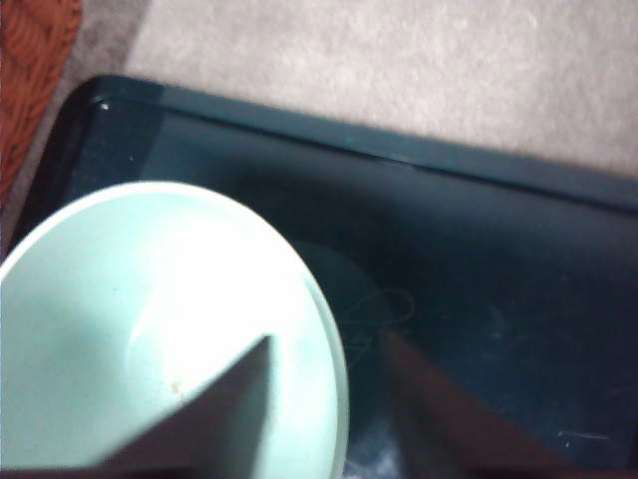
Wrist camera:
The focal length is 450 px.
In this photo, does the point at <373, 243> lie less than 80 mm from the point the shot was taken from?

Nope.

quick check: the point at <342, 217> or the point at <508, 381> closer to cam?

The point at <508, 381>.

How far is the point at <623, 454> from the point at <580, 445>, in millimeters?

12 mm.

